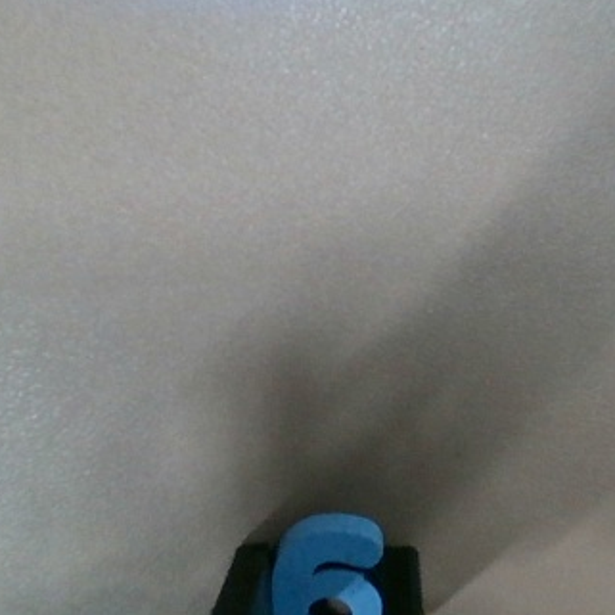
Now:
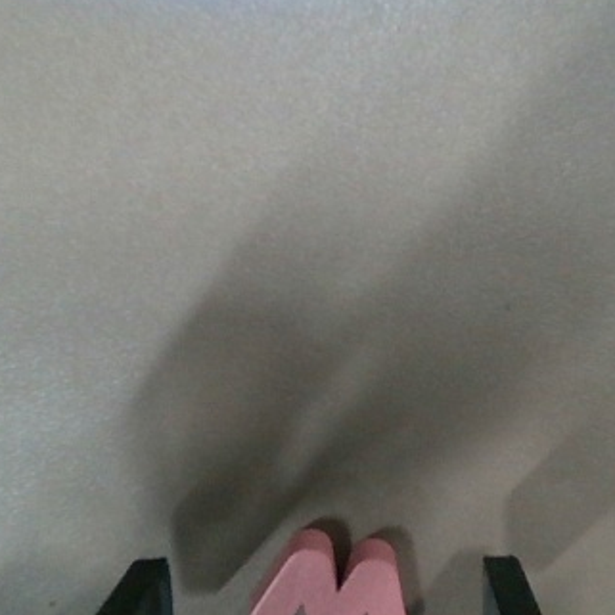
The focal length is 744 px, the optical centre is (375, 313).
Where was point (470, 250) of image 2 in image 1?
[424, 398]
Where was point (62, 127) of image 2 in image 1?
[34, 264]
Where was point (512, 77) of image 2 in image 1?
[471, 239]
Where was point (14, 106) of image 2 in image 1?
out of view
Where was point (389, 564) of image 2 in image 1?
out of view
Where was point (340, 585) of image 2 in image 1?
out of view
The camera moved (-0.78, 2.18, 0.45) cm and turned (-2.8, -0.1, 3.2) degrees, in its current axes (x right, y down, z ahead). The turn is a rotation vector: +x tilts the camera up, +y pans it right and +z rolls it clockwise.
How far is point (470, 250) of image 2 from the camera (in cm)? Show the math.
In image 1: (424, 398)
Lens distortion: small
Corrected for the turn = (424, 398) rotated by (2.8, 0.1, -3.2) degrees = (429, 358)
Shift in y = 358 − 250 = 108 px
Pixels from centre = 358 − 313 = 45 px
Depth = (focal length × move down − pixels from centre × move ahead) ÷ shift = (744 × 2.18 − 45 × 0.45) ÷ 108 = (1621.92 − 20.25) ÷ 108 = 1601.67 ÷ 108 = 14.8 cm
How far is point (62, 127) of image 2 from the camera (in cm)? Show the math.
In image 1: (34, 264)
Lens distortion: small
Corrected for the turn = (34, 264) rotated by (2.8, 0.1, -3.2) degrees = (31, 247)
Shift in y = 247 − 127 = 120 px
Pixels from centre = 247 − 313 = -66 px
Depth = (focal length × move down − pixels from centre × move ahead) ÷ shift = (744 × 2.18 − (-66) × 0.45) ÷ 120 = (1621.92 − (-29.7)) ÷ 120 = 1651.62 ÷ 120 = 13.8 cm
